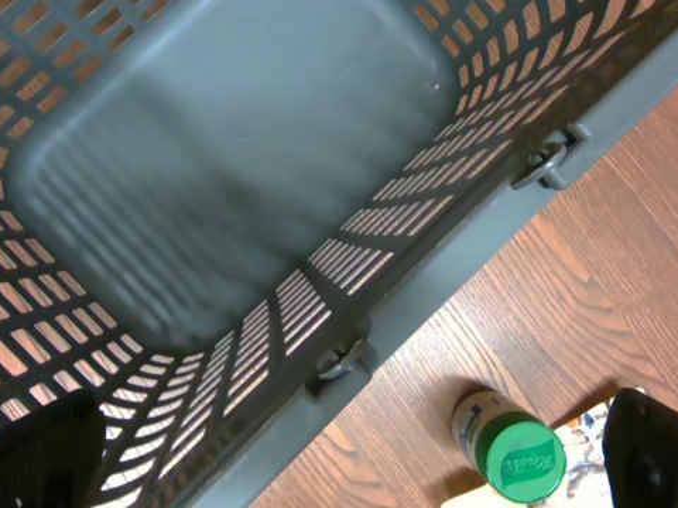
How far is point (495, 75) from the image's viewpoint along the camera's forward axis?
346mm

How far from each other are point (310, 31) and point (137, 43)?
0.470ft

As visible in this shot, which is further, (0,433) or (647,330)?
(647,330)

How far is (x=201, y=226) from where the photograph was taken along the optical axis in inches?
15.45

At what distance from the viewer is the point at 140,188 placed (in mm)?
386

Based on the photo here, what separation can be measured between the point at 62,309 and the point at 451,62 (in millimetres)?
366

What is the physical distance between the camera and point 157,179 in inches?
15.27

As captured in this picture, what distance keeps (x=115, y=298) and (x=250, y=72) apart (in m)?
0.23

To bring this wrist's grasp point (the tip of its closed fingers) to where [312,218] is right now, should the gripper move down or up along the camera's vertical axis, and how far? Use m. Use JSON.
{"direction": "up", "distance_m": 0.065}

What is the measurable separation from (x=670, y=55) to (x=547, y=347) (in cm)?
36.7

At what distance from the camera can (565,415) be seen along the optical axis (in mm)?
451

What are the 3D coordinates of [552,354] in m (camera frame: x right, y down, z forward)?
(0.209, 0.099, 0.451)

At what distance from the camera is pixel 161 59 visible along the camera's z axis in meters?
0.38

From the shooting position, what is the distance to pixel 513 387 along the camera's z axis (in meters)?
0.45

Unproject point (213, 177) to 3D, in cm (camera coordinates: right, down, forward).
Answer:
(-10.8, -6.6, 39.3)

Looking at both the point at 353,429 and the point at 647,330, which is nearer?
the point at 353,429

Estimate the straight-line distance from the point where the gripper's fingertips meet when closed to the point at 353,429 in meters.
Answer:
0.36

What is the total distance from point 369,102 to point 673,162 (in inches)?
12.52

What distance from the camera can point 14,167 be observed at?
0.36 m

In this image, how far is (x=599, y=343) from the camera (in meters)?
0.46

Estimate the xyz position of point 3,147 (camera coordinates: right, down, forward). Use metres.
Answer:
(-0.255, -0.081, 0.340)

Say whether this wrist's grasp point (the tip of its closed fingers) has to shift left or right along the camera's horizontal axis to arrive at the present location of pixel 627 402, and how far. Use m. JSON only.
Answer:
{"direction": "right", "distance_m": 0.051}

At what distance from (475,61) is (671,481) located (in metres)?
0.36

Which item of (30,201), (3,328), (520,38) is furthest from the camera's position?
(30,201)

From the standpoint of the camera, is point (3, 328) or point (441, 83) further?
point (441, 83)

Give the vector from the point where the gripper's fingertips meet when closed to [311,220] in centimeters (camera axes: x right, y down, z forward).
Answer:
(-2.1, -6.3, 30.6)

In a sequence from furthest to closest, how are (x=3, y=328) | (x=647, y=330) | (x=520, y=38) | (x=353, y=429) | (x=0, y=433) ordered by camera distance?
1. (x=647, y=330)
2. (x=353, y=429)
3. (x=520, y=38)
4. (x=3, y=328)
5. (x=0, y=433)
